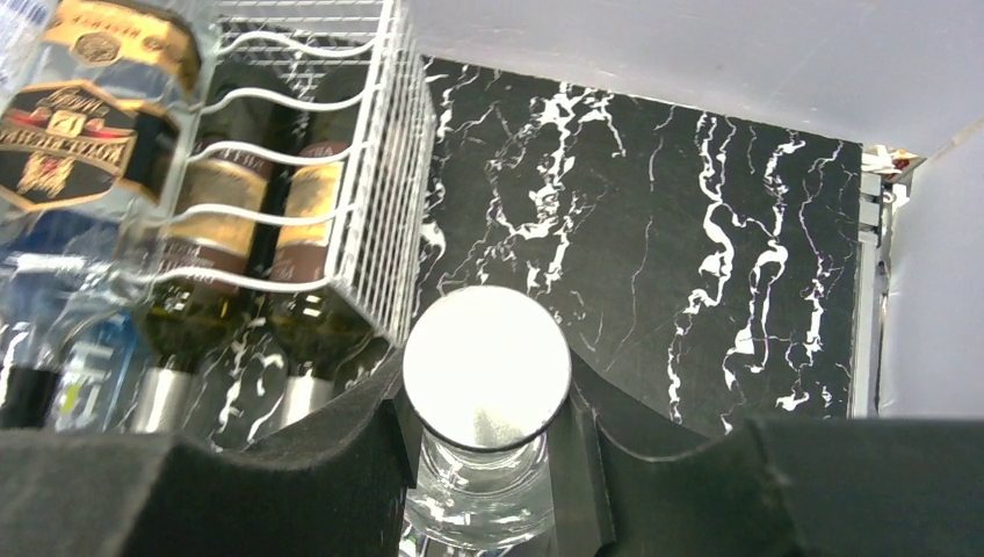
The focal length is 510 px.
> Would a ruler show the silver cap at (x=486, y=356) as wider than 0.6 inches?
yes
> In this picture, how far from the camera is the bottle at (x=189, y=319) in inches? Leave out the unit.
12.5
